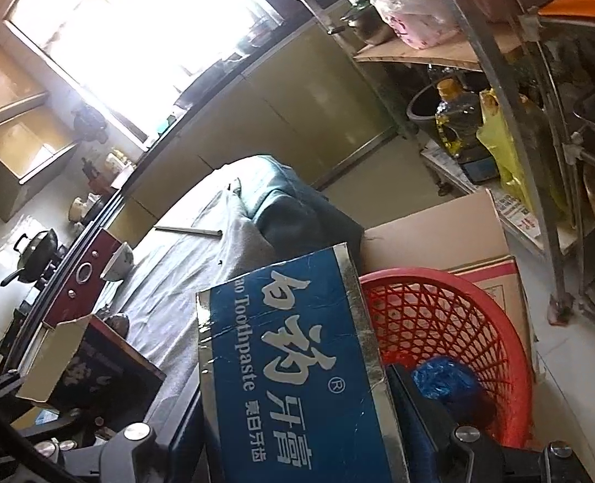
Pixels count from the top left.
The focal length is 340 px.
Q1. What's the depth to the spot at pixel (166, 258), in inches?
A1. Roughly 23.9 inches

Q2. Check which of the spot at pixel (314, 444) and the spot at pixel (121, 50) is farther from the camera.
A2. The spot at pixel (121, 50)

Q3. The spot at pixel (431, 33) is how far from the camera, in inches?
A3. Roughly 18.1 inches

